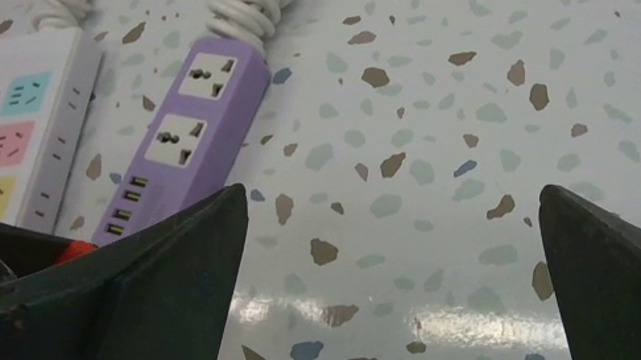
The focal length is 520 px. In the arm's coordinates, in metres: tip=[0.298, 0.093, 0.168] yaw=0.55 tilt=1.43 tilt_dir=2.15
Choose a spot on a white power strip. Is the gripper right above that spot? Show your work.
White power strip: pixel (24, 118)
Going straight down, the gripper lands at: (447, 318)
Gap right in the image ≈ -0.289 m
Gap up in the image ≈ 0.136 m
Image right, in the arm's axes = (cos(yaw), sin(yaw)) = (cos(0.55), sin(0.55)) = (0.853, 0.523)
Image up, in the arm's axes = (-sin(yaw), cos(yaw)) = (-0.523, 0.853)
Move = gap right × image right + gap up × image up = -0.289 × (0.853, 0.523) + 0.136 × (-0.523, 0.853) = (-0.318, -0.035) m
Target = tip + move = (0.298, 0.093) + (-0.318, -0.035) = (-0.020, 0.058) m
Length of the move = √((-0.318)² + (-0.035)²) = 0.320 m
Lined up (within 0.02 m)? 0.320 ≥ 0.02, so no
